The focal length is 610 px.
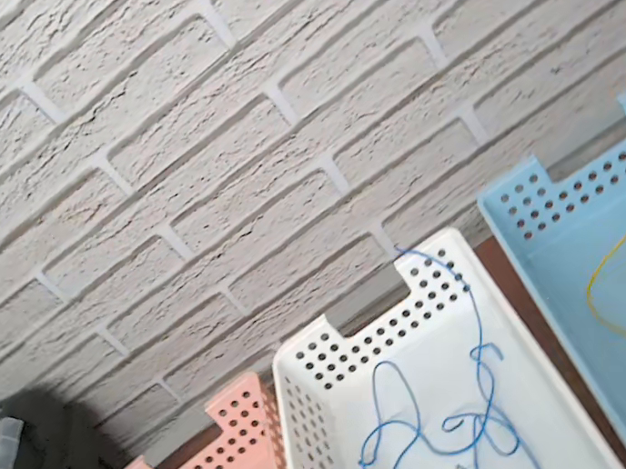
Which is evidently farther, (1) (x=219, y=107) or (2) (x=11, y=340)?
(2) (x=11, y=340)

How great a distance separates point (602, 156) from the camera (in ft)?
1.744

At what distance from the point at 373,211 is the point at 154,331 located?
27.3 cm

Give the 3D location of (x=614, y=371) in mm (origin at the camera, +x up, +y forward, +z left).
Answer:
(-95, 465, -228)

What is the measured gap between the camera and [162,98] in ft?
1.849

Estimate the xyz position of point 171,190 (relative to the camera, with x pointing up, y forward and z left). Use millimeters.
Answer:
(42, 609, 141)

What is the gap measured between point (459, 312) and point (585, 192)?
15.3 cm

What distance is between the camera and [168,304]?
674 mm

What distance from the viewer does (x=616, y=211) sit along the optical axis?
21.98 inches

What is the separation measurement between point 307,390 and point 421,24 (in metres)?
0.340

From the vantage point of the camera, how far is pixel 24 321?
663 mm

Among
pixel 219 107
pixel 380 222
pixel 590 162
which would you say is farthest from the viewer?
pixel 380 222

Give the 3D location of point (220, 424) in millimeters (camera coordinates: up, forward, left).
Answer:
(-172, 607, 91)

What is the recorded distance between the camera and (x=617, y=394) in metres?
0.453

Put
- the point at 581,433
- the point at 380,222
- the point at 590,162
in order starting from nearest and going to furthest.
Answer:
the point at 581,433, the point at 590,162, the point at 380,222

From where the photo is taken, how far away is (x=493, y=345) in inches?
21.32

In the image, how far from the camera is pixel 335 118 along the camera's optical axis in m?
0.592

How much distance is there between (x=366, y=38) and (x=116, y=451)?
52.2cm

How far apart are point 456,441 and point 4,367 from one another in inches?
19.47

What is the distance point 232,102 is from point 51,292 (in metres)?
0.274

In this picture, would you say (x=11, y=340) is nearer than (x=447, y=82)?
No

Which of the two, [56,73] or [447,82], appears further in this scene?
[447,82]

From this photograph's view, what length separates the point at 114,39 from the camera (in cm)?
53.2
